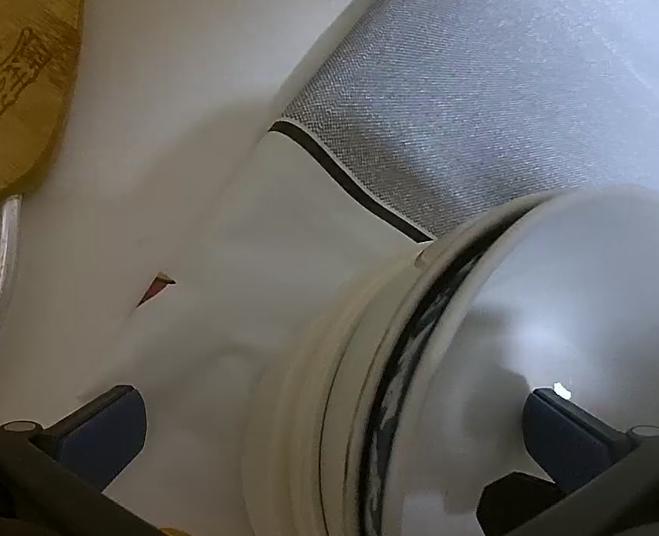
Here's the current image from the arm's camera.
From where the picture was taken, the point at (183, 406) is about 15.6 cm away.
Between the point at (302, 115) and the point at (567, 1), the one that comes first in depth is the point at (302, 115).
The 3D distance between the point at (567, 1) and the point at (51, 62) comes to 27.7 cm.
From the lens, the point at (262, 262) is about 17.6 cm away.
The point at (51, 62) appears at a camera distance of 14.8 cm.
